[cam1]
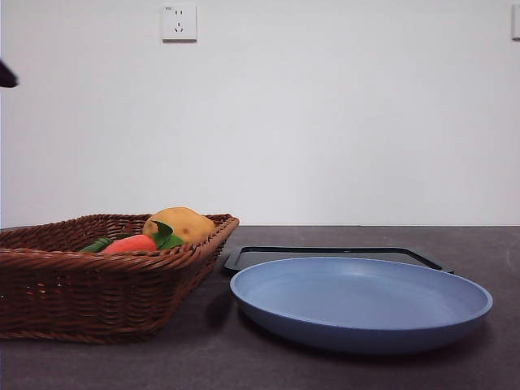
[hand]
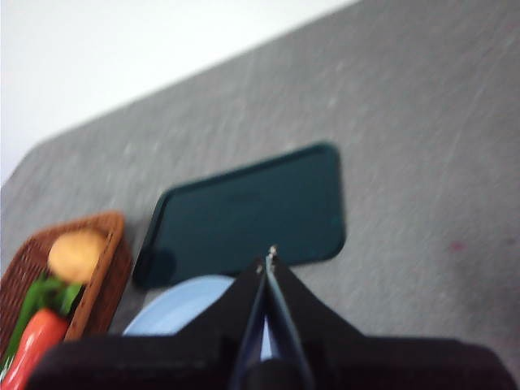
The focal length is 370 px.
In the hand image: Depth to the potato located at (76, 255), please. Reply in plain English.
The camera's distance to the potato located at (76, 255) comes out to 42.6 cm.
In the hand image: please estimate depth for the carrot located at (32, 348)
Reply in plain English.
Relative to the camera, the carrot located at (32, 348) sits at a depth of 38.9 cm.
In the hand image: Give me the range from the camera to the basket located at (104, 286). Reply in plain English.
The depth of the basket located at (104, 286) is 40.9 cm.
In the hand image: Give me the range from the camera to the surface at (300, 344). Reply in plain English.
The picture puts the surface at (300, 344) at a depth of 7.5 cm.
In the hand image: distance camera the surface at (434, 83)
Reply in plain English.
The depth of the surface at (434, 83) is 43.1 cm.
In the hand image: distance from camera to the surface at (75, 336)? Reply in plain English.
Looking through the camera, the surface at (75, 336) is about 35.6 cm away.
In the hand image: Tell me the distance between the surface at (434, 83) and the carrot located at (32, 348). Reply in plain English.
The distance from the surface at (434, 83) to the carrot located at (32, 348) is 53.5 cm.
